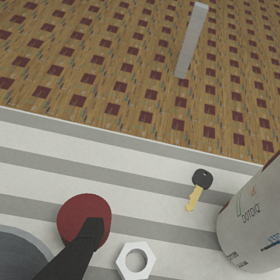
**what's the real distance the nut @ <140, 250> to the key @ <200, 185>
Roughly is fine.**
That's roughly 8 cm.

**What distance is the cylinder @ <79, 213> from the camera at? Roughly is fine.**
About 19 cm.

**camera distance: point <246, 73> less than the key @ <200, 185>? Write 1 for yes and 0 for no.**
0

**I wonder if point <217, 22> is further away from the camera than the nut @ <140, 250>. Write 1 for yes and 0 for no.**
1

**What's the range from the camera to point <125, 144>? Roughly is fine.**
About 27 cm from the camera.

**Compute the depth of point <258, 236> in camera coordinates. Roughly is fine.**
16 cm.

